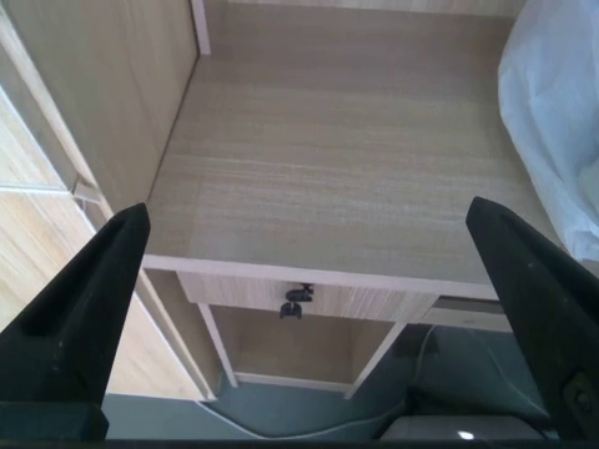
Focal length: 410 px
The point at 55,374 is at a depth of 7.1 centimetres.
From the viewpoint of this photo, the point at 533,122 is 43.3 centimetres away.
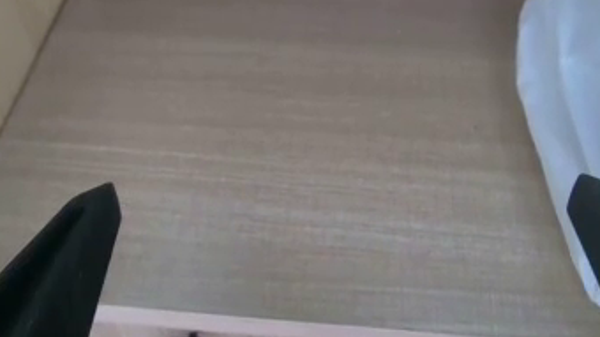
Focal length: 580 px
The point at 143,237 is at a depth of 38.2 centimetres.
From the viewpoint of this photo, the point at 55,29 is 51.0 centimetres away.
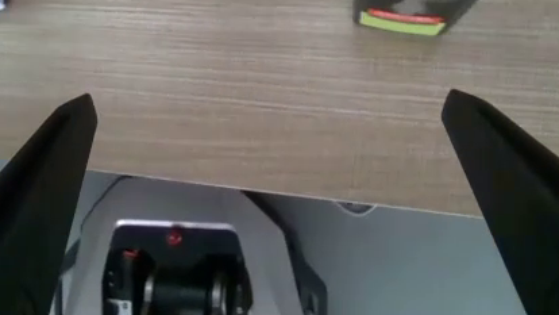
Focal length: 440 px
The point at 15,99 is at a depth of 34.6 centimetres.
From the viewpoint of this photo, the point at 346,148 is 32.4 centimetres away.
